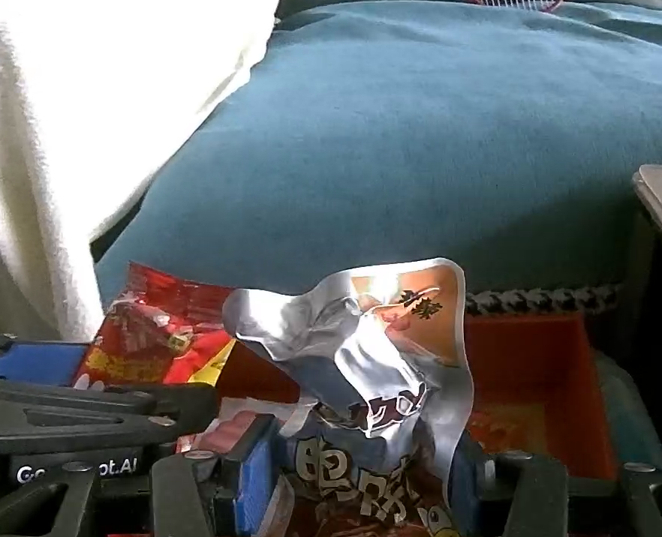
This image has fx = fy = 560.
(1) What is the depth value of the spot at (322, 191)?
Solution: 34.4 cm
(2) What is the depth value of the silver packet at (364, 394)?
Solution: 11.3 cm
(3) What is the depth value of the spot at (481, 402)?
Solution: 35.8 cm
(4) What is the depth value of the spot at (308, 172)?
Solution: 35.0 cm
(5) What is the depth value of the spot at (603, 29)?
Solution: 56.0 cm
(6) What is the depth value of the spot at (552, 313)?
Solution: 35.9 cm
